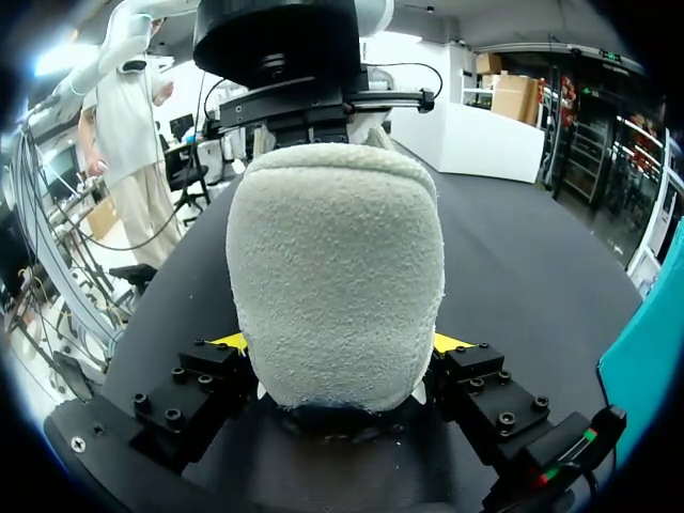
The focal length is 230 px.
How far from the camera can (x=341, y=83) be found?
4.69 inches

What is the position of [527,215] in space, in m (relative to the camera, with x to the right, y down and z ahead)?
(0.293, -0.059, 0.269)

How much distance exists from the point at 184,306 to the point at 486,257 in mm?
282

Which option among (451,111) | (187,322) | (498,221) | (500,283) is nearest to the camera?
(187,322)

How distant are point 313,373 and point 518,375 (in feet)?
0.450

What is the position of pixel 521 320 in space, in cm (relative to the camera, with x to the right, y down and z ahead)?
(14.0, 5.3, 13.2)

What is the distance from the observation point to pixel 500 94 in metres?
2.125

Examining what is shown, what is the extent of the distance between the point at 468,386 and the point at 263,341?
0.071 metres

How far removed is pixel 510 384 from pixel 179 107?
17.729ft

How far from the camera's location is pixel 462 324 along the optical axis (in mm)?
137

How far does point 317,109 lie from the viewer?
0.121 m

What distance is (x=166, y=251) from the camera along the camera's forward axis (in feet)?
3.318

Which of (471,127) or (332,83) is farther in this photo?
(471,127)

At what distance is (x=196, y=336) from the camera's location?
0.429 feet

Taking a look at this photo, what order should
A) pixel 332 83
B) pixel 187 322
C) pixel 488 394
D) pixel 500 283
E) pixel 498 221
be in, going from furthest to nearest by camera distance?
pixel 498 221, pixel 500 283, pixel 187 322, pixel 332 83, pixel 488 394

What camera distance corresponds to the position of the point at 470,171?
1.281ft

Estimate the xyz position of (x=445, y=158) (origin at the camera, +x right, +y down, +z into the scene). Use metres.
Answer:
(0.194, -0.179, 0.375)

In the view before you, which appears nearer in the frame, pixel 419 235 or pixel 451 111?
pixel 419 235

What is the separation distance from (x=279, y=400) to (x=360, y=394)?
3.0cm

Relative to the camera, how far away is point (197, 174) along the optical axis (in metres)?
1.688

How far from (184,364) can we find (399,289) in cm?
8.2

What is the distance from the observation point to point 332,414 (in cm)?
6.1

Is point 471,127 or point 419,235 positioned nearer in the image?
point 419,235
